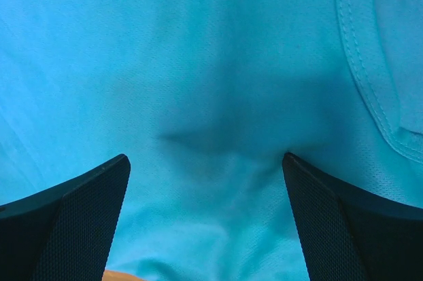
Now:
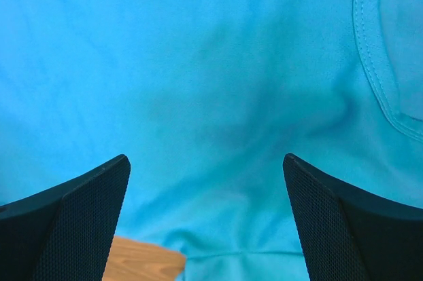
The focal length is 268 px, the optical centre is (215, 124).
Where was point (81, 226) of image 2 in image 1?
on the gripper
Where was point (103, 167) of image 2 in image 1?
on the gripper
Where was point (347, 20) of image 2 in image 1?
out of view
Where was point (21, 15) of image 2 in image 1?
out of view
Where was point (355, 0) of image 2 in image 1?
out of view
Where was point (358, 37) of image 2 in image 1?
out of view
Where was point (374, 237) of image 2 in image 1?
on the gripper
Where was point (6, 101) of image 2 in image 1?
out of view
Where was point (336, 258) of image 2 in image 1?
on the gripper
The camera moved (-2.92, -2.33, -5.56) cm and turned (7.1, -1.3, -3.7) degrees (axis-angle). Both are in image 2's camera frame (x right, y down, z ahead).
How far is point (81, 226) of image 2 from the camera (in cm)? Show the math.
In image 1: it moves with the camera, so can't triangulate
Depth ≈ 9.7 cm
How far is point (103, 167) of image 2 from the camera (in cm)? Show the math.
In image 1: it moves with the camera, so can't triangulate
Depth ≈ 12.3 cm
